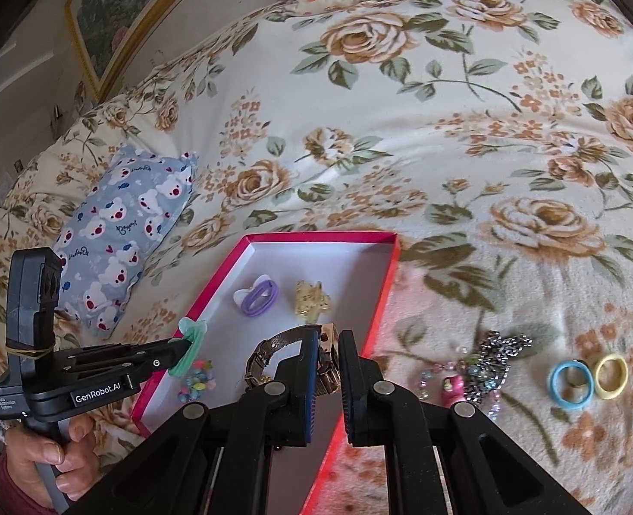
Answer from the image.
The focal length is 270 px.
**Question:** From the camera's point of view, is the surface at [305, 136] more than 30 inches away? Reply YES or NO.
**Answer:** NO

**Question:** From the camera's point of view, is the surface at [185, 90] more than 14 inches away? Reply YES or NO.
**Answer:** YES

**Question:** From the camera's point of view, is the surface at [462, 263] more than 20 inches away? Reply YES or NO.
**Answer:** NO

